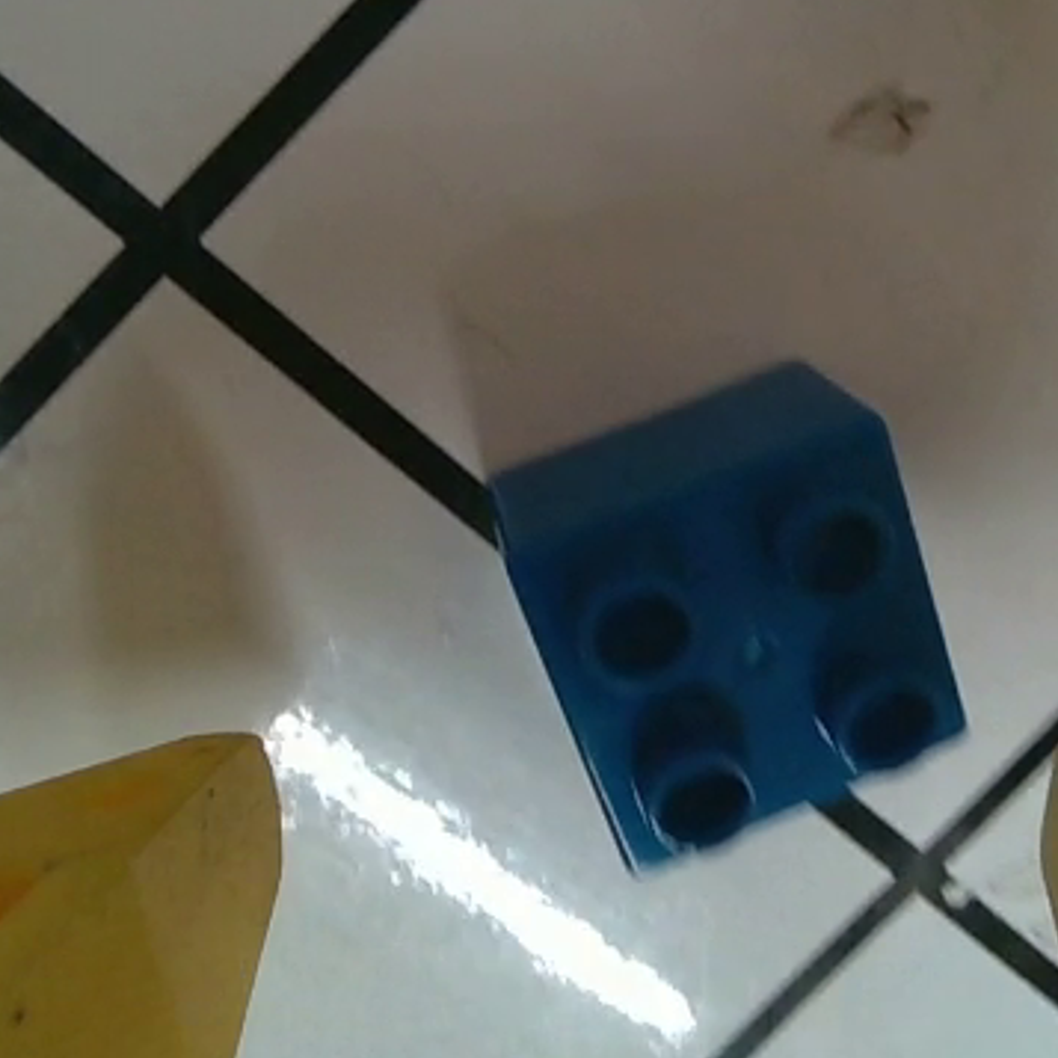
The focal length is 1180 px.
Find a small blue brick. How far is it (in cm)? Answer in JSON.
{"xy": [736, 611], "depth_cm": 9.3}
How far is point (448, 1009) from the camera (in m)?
0.119
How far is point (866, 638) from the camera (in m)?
0.096
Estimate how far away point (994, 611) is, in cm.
12.0
